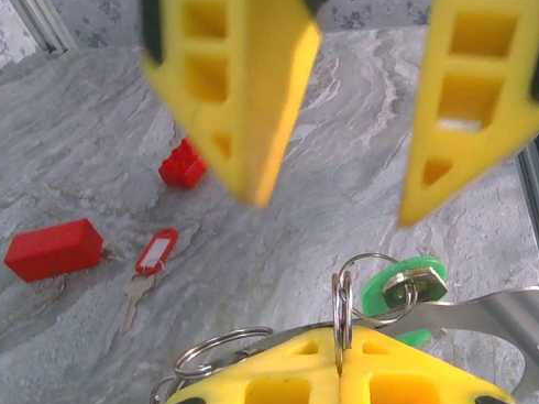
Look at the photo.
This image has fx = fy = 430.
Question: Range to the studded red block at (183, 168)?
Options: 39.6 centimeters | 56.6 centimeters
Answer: 39.6 centimeters

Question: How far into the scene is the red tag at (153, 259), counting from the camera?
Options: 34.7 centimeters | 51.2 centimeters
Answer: 34.7 centimeters

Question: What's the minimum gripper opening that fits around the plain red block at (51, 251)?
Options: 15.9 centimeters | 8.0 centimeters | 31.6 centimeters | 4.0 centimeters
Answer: 4.0 centimeters

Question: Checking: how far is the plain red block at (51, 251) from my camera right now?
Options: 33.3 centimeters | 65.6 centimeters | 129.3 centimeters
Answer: 33.3 centimeters

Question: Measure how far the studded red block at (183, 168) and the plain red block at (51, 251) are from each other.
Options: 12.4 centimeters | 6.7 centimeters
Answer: 12.4 centimeters

